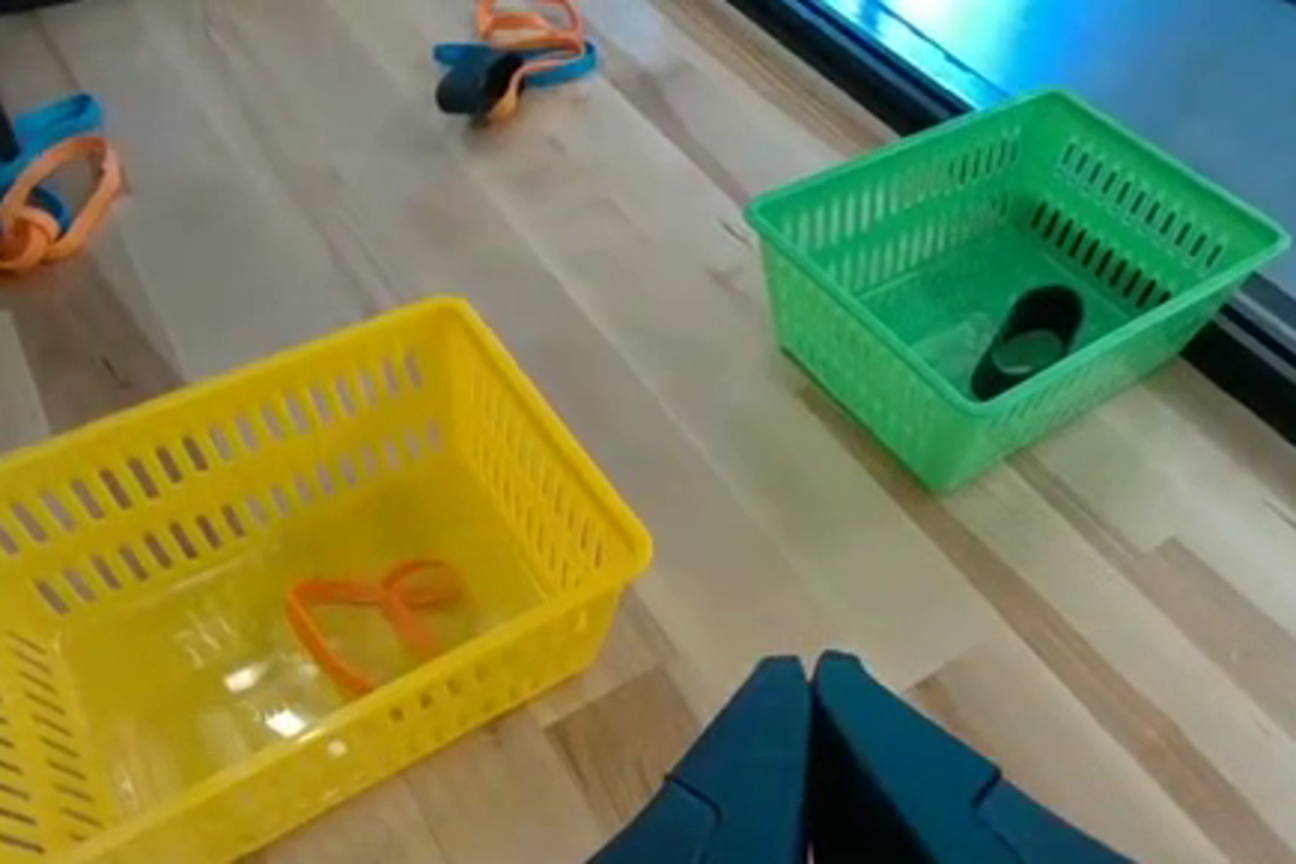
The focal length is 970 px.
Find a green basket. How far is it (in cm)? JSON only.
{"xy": [1020, 201], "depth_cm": 39.1}
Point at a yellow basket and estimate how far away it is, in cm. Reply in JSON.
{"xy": [141, 734], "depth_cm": 25.3}
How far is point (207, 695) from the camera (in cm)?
26.0
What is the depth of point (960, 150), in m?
0.36
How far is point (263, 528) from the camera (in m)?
0.28
